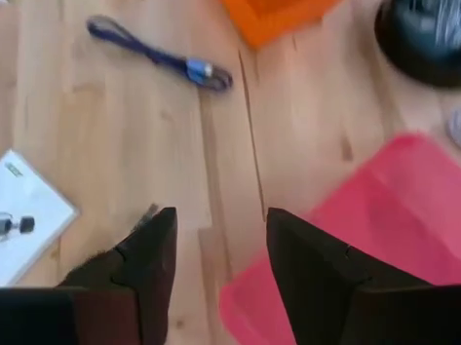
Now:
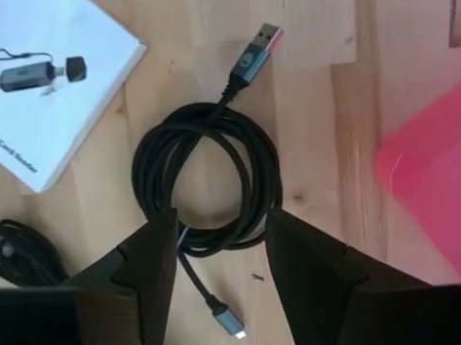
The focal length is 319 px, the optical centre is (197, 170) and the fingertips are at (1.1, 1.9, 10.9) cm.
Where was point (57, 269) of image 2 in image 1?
out of view
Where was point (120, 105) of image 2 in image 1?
[54, 252]
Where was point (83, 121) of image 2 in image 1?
[23, 263]
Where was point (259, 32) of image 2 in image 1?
[150, 207]
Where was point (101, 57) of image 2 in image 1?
[47, 217]
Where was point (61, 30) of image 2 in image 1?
[23, 200]
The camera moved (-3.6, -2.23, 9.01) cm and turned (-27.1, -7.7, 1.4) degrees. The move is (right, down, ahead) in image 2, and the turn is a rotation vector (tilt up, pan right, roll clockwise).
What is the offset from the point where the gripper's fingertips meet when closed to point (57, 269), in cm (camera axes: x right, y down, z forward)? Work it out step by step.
Same point in image 1: out of view, so can't triangulate
Depth by eye ≈ 22.2 cm
Right of the camera = (x - centre x) · depth / focal length = (57 - 197) · 22.2 / 319 = -9.7 cm
Down from the camera = (y - centre y) · depth / focal length = (269 - 170) · 22.2 / 319 = 6.9 cm
Offset = (right, down, depth) - fingertips = (-9.7, 6.9, 22.2) - (1.1, 1.9, 10.9) = (-10.8, 5.0, 11.3) cm
Between the fingers? no
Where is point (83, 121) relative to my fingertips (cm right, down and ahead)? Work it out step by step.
Same point in image 1: (23, 263)
Lens distortion: small, but there's too little parallax to triangulate reliably
Depth by eye ≈ 18.6 cm
Right of the camera = (x - centre x) · depth / focal length = (83 - 197) · 18.6 / 319 = -6.6 cm
Down from the camera = (y - centre y) · depth / focal length = (121 - 170) · 18.6 / 319 = -2.9 cm
Offset = (right, down, depth) - fingertips = (-6.6, -2.9, 18.6) - (1.1, 1.9, 10.9) = (-7.7, -4.8, 7.7) cm
Between the fingers? no
